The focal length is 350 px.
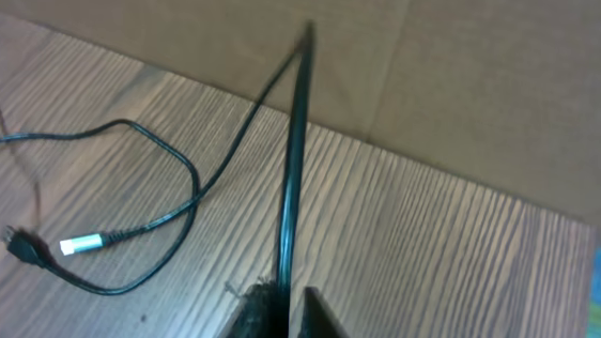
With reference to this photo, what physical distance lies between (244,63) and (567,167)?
0.796ft

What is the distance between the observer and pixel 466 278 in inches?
10.08

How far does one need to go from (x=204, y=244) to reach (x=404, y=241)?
0.511 feet

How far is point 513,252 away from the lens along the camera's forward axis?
0.264 meters

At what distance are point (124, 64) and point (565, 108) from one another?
369 mm

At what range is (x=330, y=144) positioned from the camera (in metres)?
0.306

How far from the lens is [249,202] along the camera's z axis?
28.4cm

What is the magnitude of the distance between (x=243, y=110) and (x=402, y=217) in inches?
6.68

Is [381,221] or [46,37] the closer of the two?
[381,221]

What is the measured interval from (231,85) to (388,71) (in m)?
0.151

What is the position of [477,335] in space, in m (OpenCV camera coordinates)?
(0.123, 0.115, 0.239)

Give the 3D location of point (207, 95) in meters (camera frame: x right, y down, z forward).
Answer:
(-0.089, -0.070, 0.331)

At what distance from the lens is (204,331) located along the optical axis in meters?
0.242

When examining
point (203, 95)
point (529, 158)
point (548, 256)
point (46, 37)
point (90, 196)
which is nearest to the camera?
point (529, 158)

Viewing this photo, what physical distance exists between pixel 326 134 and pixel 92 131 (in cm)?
21.6

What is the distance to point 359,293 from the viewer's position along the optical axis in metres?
0.252

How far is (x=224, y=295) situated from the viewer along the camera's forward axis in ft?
0.829

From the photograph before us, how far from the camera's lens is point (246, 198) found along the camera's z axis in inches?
11.25

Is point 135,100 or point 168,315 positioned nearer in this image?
point 168,315

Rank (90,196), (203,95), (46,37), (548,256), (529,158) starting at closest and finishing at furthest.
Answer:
(529,158) → (548,256) → (90,196) → (203,95) → (46,37)

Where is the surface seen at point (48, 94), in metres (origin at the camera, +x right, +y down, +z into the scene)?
(-0.249, -0.074, 0.336)

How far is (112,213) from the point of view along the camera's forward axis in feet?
0.924
